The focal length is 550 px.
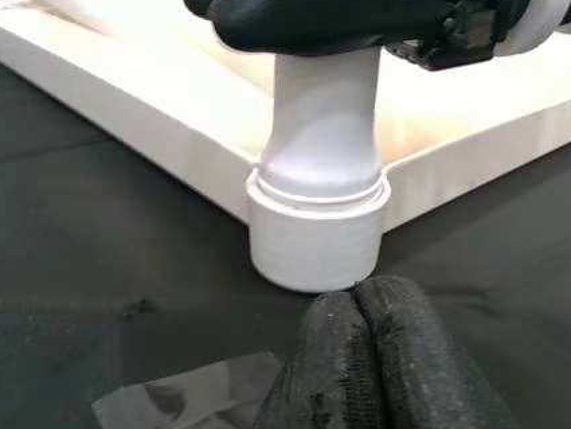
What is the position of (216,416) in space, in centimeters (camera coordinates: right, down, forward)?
(-2.0, 5.9, 15.8)

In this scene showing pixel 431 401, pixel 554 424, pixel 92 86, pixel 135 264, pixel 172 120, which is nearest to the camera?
pixel 431 401

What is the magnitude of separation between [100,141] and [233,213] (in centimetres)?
12.6

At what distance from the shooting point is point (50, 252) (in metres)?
0.235

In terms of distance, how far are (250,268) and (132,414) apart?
0.082 m

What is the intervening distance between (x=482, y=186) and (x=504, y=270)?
87mm

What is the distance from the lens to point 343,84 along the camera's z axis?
0.179 m

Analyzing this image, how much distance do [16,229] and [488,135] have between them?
9.06 inches

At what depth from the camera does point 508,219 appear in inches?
10.74

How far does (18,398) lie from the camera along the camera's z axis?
0.165 meters

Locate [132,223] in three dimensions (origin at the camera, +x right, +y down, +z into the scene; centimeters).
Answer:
(-7.0, 0.5, 25.5)

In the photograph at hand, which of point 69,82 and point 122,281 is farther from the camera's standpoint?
point 69,82

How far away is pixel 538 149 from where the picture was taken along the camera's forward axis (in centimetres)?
33.4

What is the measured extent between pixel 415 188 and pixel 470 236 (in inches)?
1.42

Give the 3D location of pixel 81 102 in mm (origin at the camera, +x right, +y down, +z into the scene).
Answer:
(-126, -68, 352)

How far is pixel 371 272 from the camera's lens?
0.732 feet

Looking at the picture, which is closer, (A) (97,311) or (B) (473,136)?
(A) (97,311)

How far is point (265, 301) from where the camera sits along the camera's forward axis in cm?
20.7

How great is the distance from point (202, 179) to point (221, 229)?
0.088ft

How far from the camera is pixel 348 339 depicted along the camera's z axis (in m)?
0.073

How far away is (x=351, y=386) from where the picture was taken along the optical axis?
65 millimetres

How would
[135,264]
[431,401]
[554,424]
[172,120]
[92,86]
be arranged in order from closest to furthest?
[431,401], [554,424], [135,264], [172,120], [92,86]

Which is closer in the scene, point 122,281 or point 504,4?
point 504,4
